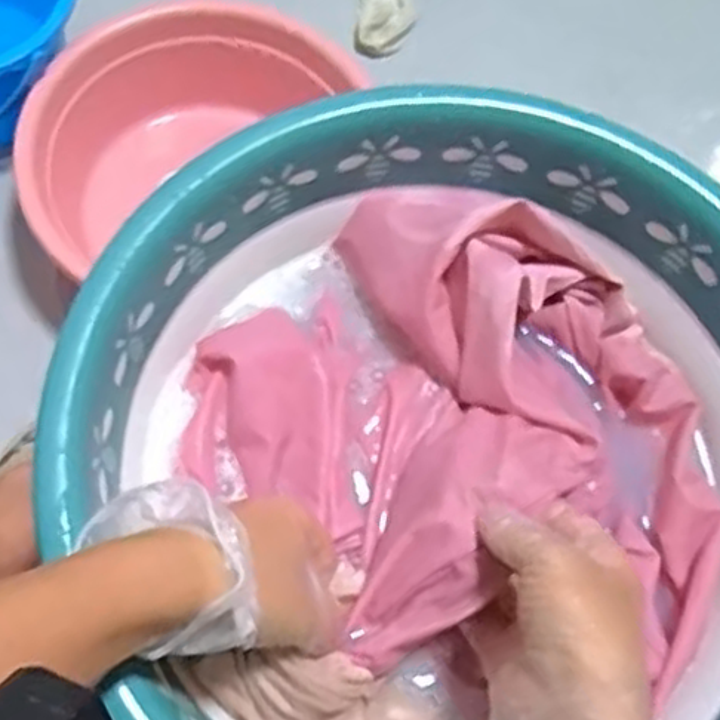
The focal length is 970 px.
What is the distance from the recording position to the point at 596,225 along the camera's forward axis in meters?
0.537

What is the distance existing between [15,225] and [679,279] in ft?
1.929

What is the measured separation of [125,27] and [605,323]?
1.690 ft

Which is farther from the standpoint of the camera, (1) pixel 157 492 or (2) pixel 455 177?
(2) pixel 455 177

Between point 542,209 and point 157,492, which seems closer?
point 157,492

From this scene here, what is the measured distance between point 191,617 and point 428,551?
125mm

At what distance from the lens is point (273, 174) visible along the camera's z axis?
1.625ft

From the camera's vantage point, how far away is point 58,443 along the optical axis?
16.49 inches

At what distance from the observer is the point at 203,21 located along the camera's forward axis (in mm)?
847

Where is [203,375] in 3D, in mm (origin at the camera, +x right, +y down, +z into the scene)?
(-84, 8, 513)

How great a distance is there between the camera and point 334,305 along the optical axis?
0.544 metres

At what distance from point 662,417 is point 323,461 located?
7.25 inches

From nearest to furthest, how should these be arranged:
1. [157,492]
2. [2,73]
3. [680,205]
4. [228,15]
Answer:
[157,492]
[680,205]
[2,73]
[228,15]

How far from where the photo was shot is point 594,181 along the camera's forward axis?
0.519 meters

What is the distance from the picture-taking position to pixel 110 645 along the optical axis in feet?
1.110

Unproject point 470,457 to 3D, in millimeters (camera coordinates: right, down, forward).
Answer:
(51, 45, 466)

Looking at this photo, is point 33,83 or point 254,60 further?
point 254,60

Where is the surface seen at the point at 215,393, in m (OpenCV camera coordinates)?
(-0.076, 0.017, 0.506)

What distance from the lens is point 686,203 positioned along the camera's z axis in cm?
50.4

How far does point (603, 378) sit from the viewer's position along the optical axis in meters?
0.536

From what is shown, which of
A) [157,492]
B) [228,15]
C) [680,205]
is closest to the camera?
[157,492]

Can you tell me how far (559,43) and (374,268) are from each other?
0.662 m

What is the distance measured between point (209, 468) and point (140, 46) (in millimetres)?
488
